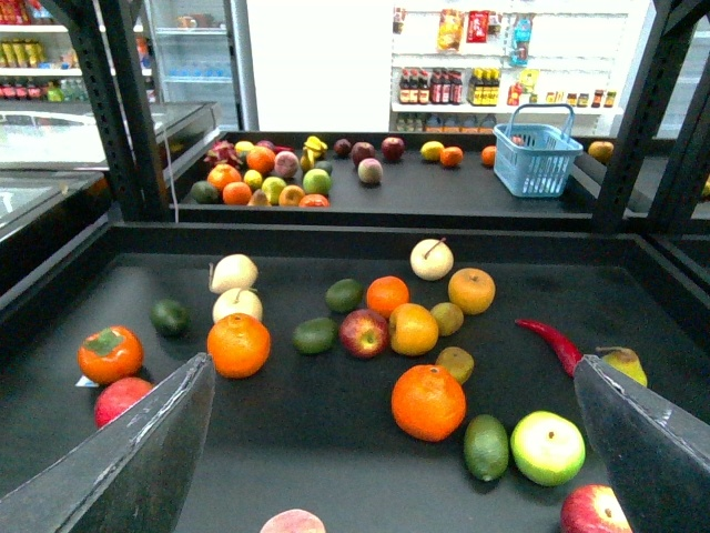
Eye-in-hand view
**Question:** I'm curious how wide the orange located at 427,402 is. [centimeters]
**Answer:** It's about 9.8 cm across.

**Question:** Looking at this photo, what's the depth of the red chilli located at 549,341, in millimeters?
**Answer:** Somewhere near 746 mm.

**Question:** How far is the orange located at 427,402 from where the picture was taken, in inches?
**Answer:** It's about 22.0 in away.

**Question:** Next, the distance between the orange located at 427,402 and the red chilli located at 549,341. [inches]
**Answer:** ~12.1 in

